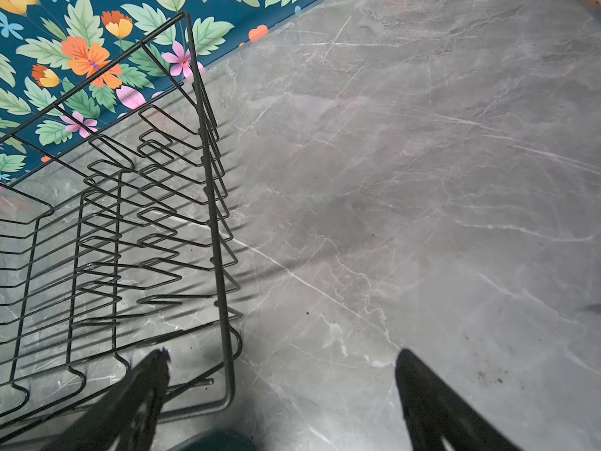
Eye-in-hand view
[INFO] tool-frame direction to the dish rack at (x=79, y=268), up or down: down
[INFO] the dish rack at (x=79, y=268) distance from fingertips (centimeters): 37.7
